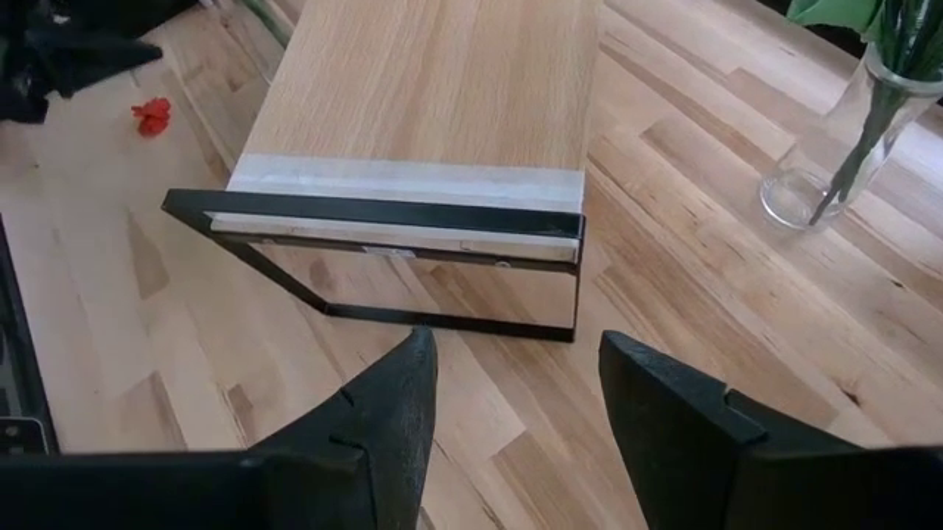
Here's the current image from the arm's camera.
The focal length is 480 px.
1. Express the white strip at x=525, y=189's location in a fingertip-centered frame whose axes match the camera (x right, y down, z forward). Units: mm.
11, -56, 126
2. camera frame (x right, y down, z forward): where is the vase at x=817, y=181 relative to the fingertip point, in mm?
222, -77, 217
